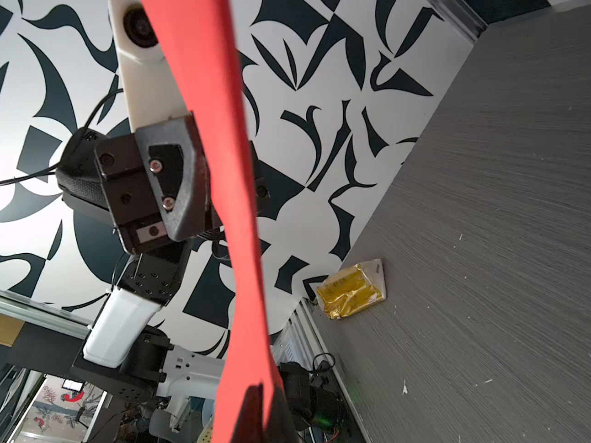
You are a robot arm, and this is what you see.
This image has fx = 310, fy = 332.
The span of the yellow packet at column 352, row 290 along its longest direction is 0.159 metres.
From where the picture was taken, the yellow packet at column 352, row 290 is about 0.642 metres away.
